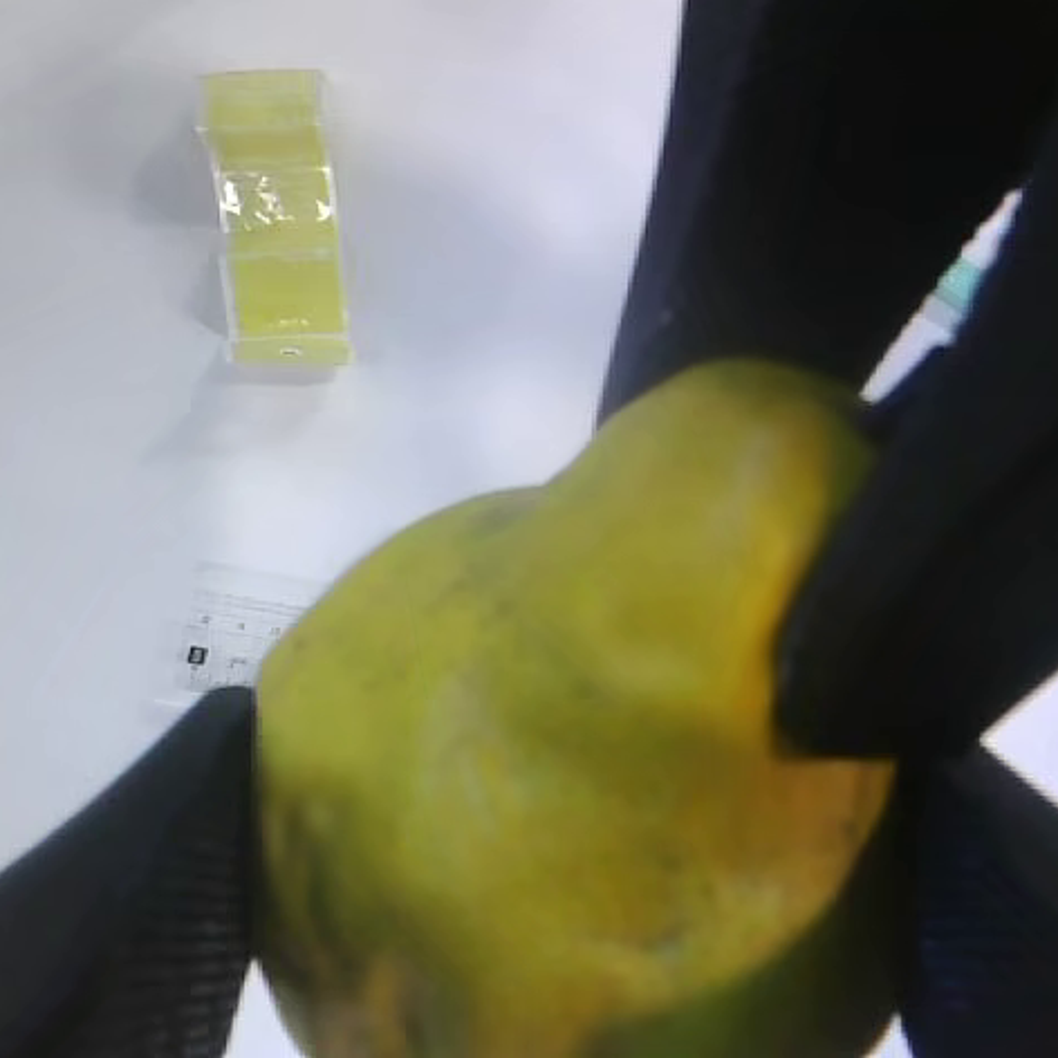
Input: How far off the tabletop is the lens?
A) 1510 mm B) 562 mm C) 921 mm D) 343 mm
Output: D) 343 mm
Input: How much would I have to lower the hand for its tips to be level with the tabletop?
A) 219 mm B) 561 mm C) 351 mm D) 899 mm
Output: A) 219 mm
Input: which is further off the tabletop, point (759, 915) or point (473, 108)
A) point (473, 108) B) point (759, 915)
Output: B) point (759, 915)
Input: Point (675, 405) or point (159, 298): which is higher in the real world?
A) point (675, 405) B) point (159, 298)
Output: A) point (675, 405)
